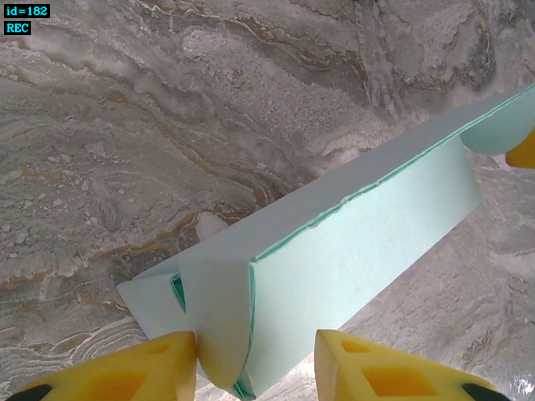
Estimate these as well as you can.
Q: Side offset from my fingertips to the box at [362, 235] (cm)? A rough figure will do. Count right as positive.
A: 4
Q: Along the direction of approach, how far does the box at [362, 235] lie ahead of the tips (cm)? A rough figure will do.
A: 4
